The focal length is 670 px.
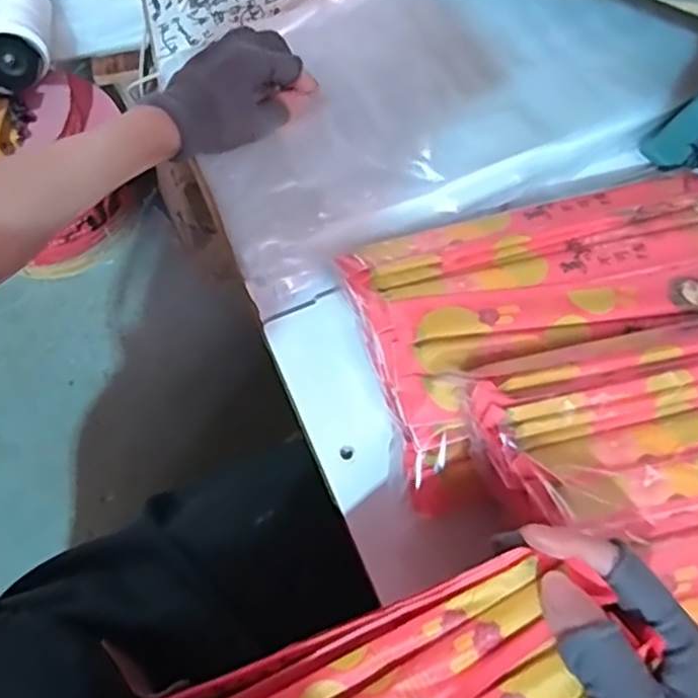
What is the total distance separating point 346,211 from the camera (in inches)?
18.96

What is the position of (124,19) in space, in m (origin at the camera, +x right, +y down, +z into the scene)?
(-0.247, -0.361, 0.681)

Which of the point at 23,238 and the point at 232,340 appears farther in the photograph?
the point at 232,340

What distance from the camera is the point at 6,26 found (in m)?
0.596

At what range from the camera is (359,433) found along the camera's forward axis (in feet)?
1.479

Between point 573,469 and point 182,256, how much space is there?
72.1cm

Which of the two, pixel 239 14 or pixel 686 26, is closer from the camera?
pixel 239 14

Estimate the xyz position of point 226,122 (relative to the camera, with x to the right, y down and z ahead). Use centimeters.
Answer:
(-8.5, -15.8, 44.6)

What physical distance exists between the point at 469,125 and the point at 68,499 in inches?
27.17

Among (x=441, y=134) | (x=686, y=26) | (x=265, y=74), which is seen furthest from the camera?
(x=686, y=26)

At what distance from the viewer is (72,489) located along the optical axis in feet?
2.879

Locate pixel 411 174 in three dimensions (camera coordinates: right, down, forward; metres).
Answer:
(0.046, -0.130, 0.493)

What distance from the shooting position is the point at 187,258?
974 mm

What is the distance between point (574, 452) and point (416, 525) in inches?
4.03

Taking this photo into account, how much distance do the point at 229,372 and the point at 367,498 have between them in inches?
20.85

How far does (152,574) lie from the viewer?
46.8 centimetres

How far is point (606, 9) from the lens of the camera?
57.6 cm

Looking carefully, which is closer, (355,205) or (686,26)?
(355,205)

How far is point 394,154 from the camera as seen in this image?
500 mm

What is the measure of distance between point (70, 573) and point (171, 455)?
42.4 centimetres

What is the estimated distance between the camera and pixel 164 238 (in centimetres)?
98.5

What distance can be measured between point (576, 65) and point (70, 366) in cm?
74.2

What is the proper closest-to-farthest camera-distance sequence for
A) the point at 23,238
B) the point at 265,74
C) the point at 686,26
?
the point at 23,238 → the point at 265,74 → the point at 686,26
